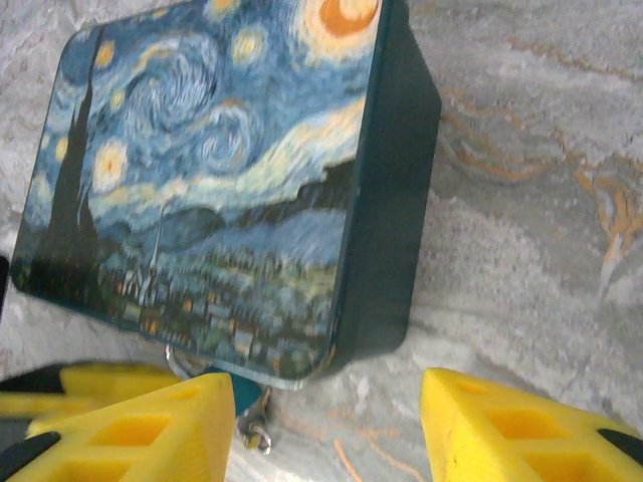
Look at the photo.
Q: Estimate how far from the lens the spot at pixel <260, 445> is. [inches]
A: Maybe 7.5 inches.
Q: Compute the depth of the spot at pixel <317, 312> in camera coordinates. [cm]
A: 10.3 centimetres or so.
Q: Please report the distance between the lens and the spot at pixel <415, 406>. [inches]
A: 6.3 inches, roughly.
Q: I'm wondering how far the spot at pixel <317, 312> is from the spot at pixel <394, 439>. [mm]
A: Estimated: 90 millimetres.
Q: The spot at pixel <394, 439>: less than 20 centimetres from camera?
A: yes
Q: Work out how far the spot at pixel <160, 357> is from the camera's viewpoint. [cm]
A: The camera is 23.0 centimetres from the spot at pixel <160, 357>.
